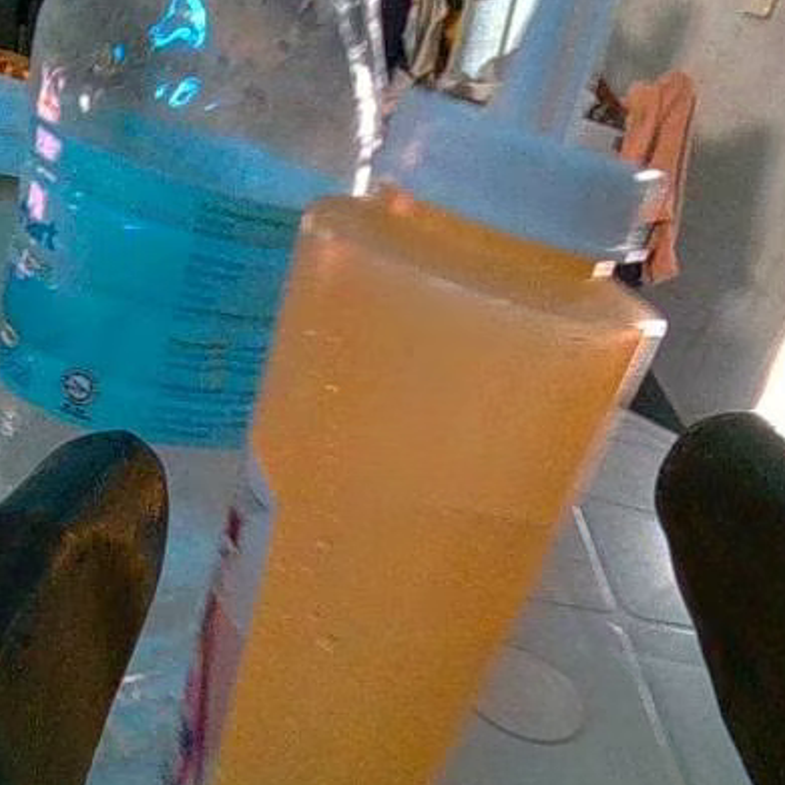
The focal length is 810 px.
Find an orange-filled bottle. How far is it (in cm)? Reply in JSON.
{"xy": [454, 362], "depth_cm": 9.6}
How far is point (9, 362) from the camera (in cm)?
15.8
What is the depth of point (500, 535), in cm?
10.3
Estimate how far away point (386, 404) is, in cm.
10.0
